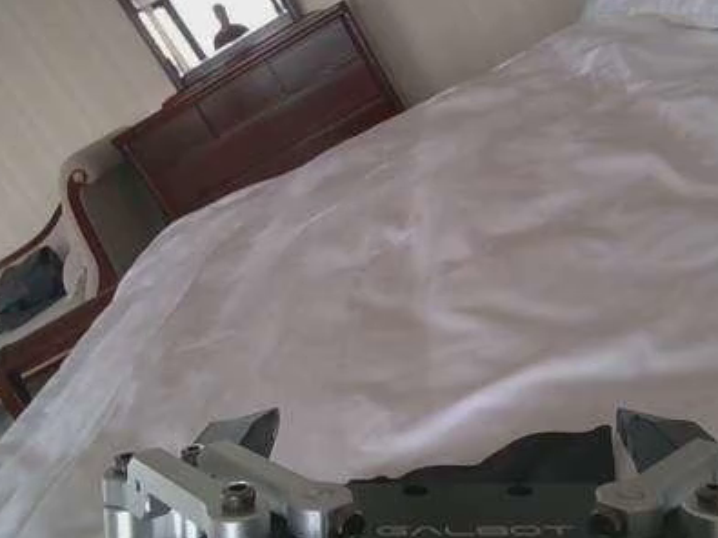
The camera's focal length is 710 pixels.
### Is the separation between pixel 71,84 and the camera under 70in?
no

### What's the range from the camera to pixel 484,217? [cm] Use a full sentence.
Pixel 484,217 sits 72.1cm from the camera.

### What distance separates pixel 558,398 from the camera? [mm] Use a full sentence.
Pixel 558,398 is at a depth of 439mm.

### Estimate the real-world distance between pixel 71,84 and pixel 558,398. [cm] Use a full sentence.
A string stretched from pixel 71,84 to pixel 558,398 would measure 353.4cm.

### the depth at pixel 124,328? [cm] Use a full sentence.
The depth of pixel 124,328 is 111.4cm.

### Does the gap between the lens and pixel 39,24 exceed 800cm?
no

